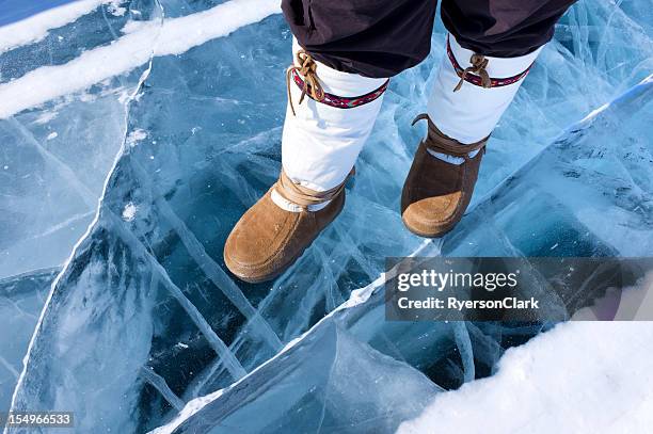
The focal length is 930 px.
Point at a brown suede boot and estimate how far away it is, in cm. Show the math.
Pixel: (279, 230)
Endpoints: (229, 269), (346, 180)
Span in the image = √((346 − 229)² + (269 − 180)²) = 147 px
Real span ≈ 25.1 cm
Depth = focal length × real span / span in the image = 930 × 25.1 / 147 = 158.8 cm
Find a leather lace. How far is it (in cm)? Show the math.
Pixel: (448, 142)
Endpoints: (411, 124), (483, 150)
Span in the image = √((483 − 411)² + (150 − 124)²) = 77 px
Real span ≈ 13.1 cm
Depth = focal length × real span / span in the image = 930 × 13.1 / 77 = 158.2 cm
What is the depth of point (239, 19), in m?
1.946
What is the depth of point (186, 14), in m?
1.929
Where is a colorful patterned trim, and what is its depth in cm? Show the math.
Pixel: (344, 99)
Endpoints: (295, 83), (382, 94)
Span in the image = √((382 − 295)² + (94 − 83)²) = 88 px
Real span ≈ 12.6 cm
Depth = focal length × real span / span in the image = 930 × 12.6 / 88 = 133.2 cm
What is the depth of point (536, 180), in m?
1.793
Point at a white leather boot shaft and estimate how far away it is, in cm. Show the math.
Pixel: (327, 129)
Endpoints: (277, 204), (352, 74)
Span in the image = √((352 − 277)² + (204 − 74)²) = 150 px
Real span ≈ 22.4 cm
Depth = focal length × real span / span in the image = 930 × 22.4 / 150 = 138.9 cm
